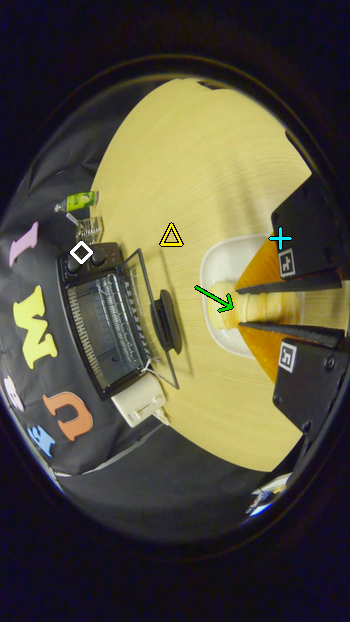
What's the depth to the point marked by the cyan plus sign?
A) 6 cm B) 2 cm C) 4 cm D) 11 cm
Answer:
A
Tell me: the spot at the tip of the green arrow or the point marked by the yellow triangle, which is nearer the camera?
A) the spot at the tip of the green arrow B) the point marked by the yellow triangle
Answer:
A
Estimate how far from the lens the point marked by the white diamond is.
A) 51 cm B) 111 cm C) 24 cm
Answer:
C
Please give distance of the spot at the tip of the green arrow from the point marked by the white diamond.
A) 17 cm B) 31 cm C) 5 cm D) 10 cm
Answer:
B
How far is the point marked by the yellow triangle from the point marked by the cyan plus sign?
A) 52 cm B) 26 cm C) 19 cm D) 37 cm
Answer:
C
